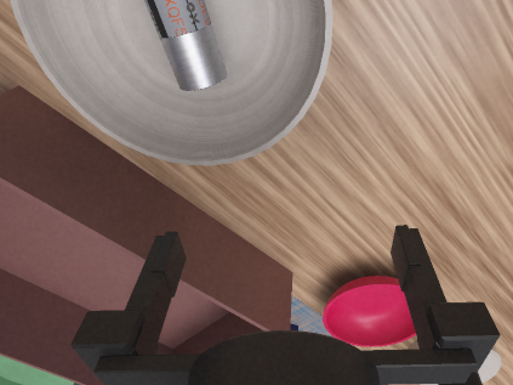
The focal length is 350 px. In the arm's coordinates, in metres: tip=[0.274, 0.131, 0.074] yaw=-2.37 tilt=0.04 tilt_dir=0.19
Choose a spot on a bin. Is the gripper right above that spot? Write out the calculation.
Bin: at (55, 269)
Going straight down, the gripper lands at: (292, 156)
Gap right in the picture ≈ -0.210 m
Gap up in the picture ≈ -0.107 m
Picture right, in the arm's axes = (cos(yaw), sin(yaw)) = (cos(-2.37), sin(-2.37)) = (-0.717, -0.697)
Picture up, in the arm's axes = (-sin(yaw), cos(yaw)) = (0.697, -0.717)
Move = gap right × picture right + gap up × picture up = -0.210 × (-0.717, -0.697) + (-0.107) × (0.697, -0.717) = (0.076, 0.223) m
Target = tip + move = (0.274, 0.131) + (0.076, 0.223) = (0.350, 0.354) m
Length of the move = √(0.076² + 0.223²) = 0.236 m
Lined up (within 0.02 m)? 0.236 ≥ 0.02, so no
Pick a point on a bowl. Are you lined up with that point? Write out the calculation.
Bowl: at (120, 43)
Going straight down, the gripper lands at: (292, 156)
Gap right in the picture ≈ -0.087 m
Gap up in the picture ≈ 0.074 m
Picture right, in the arm's axes = (cos(yaw), sin(yaw)) = (cos(-2.37), sin(-2.37)) = (-0.717, -0.697)
Picture up, in the arm's axes = (-sin(yaw), cos(yaw)) = (0.697, -0.717)
Move = gap right × picture right + gap up × picture up = -0.087 × (-0.717, -0.697) + 0.074 × (0.697, -0.717) = (0.114, 0.008) m
Target = tip + move = (0.274, 0.131) + (0.114, 0.008) = (0.388, 0.139) m
Length of the move = √(0.114² + 0.008²) = 0.114 m
Lined up (within 0.02 m)? 0.114 ≥ 0.02, so no
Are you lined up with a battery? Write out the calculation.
Battery: at (183, 26)
Going straight down, the gripper lands at: (292, 156)
Gap right in the picture ≈ -0.045 m
Gap up in the picture ≈ 0.086 m
Picture right, in the arm's axes = (cos(yaw), sin(yaw)) = (cos(-2.37), sin(-2.37)) = (-0.717, -0.697)
Picture up, in the arm's axes = (-sin(yaw), cos(yaw)) = (0.697, -0.717)
Move = gap right × picture right + gap up × picture up = -0.045 × (-0.717, -0.697) + 0.086 × (0.697, -0.717) = (0.092, -0.030) m
Target = tip + move = (0.274, 0.131) + (0.092, -0.030) = (0.366, 0.101) m
Length of the move = √(0.092² + (-0.030)²) = 0.097 m
Lined up (within 0.02 m)? 0.097 ≥ 0.02, so no
